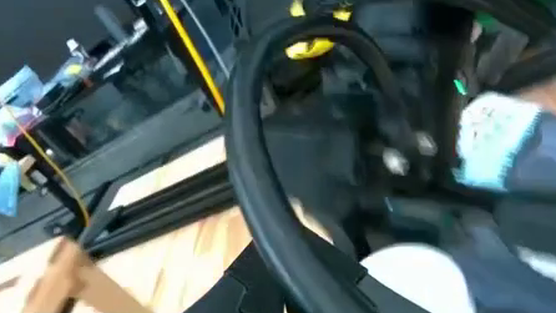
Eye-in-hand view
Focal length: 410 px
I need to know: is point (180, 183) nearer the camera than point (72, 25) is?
Yes
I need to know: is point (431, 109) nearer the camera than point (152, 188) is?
Yes
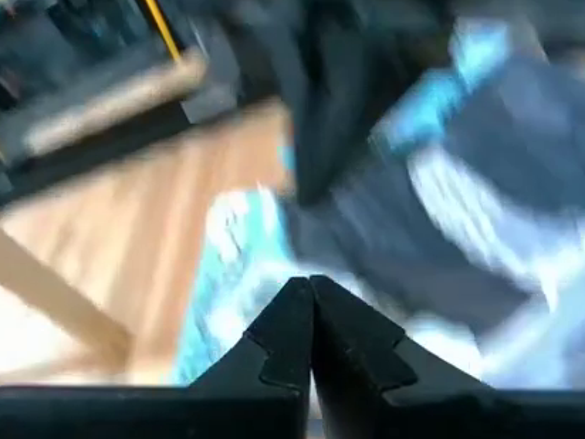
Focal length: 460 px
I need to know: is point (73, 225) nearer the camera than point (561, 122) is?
No
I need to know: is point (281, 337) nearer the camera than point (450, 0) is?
Yes
